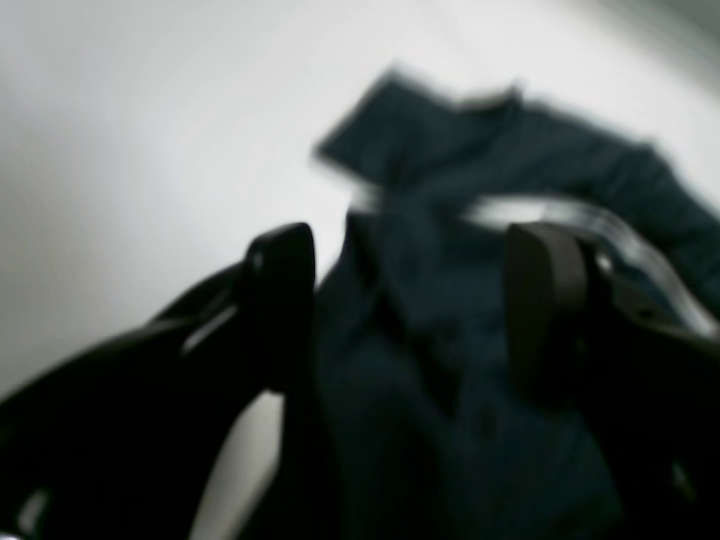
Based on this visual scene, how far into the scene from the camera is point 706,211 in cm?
25.9

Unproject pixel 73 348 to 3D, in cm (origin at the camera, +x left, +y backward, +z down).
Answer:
(9.9, -15.6, 2.8)

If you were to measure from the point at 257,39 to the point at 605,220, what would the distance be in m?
0.240

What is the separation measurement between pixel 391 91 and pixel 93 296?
196mm

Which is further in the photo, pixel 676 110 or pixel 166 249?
pixel 676 110

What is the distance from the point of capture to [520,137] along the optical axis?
9.90 inches

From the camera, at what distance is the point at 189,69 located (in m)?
0.232

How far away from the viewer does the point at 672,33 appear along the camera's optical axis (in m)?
0.420

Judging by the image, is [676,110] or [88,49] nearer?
[88,49]

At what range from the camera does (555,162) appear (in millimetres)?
246

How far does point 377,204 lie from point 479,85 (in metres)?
0.144

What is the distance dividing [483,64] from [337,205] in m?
0.185

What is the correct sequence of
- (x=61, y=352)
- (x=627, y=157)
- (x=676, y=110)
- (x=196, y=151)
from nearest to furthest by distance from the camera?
(x=61, y=352) < (x=196, y=151) < (x=627, y=157) < (x=676, y=110)

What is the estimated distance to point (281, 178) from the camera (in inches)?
8.27

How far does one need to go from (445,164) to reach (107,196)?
0.168 m

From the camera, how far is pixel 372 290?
0.173 metres

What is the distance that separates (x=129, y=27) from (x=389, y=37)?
0.157m

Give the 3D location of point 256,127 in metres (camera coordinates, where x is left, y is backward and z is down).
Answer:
(0.053, -0.222, -0.075)

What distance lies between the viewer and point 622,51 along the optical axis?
36.8 cm

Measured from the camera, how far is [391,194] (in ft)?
0.727

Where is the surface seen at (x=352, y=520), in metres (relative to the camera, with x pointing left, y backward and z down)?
(0.002, -0.136, 0.084)

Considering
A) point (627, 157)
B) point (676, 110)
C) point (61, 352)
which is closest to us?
point (61, 352)

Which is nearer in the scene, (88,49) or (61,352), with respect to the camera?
(61,352)
